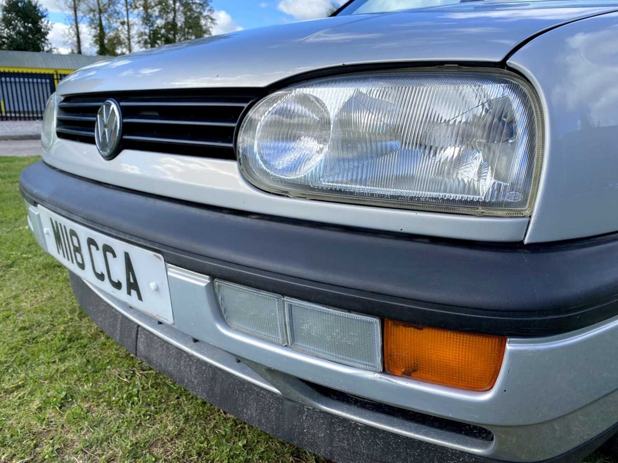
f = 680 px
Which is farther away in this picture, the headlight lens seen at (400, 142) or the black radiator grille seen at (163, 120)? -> The black radiator grille
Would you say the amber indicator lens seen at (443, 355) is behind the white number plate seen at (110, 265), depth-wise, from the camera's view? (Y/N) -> N
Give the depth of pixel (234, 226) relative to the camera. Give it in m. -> ~1.041 m
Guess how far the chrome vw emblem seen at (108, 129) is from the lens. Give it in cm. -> ~130.3 cm
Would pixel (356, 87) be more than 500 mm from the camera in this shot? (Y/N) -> Y
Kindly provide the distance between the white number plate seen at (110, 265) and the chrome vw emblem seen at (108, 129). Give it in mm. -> ~270 mm
